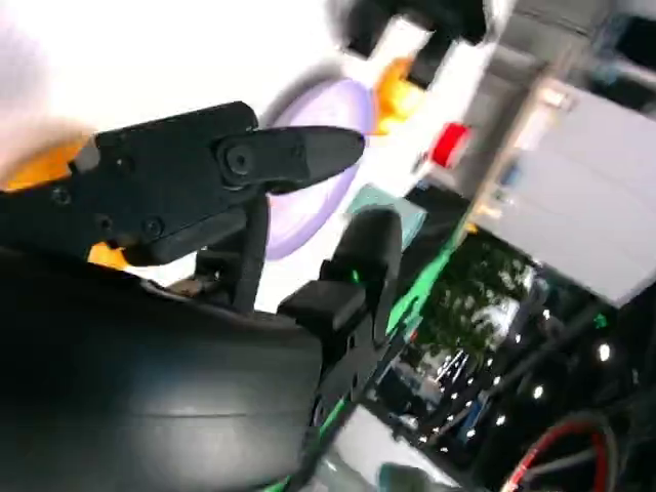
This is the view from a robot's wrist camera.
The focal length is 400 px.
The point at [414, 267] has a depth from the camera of 1.12 m.
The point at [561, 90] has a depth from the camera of 2.17 m.
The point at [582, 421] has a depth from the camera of 4.15 m.
